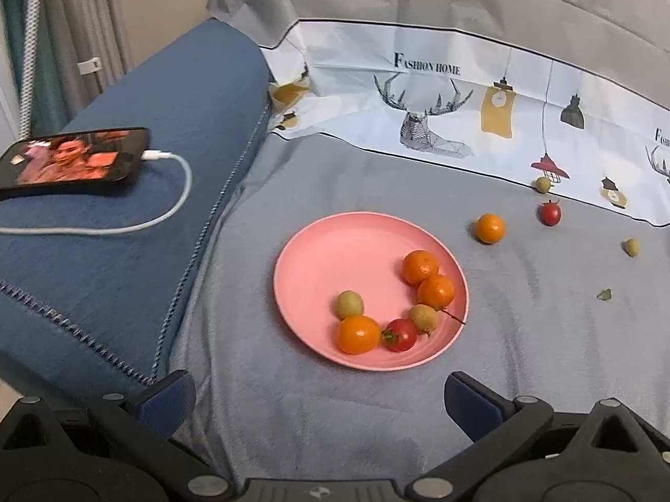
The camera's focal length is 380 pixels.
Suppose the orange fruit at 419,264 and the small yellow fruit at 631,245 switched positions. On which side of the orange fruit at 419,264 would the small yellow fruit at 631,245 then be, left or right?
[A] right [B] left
[B]
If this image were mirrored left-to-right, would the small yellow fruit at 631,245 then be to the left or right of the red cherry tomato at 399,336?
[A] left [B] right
[A]
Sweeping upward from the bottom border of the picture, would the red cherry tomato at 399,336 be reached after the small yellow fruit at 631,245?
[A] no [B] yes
[A]
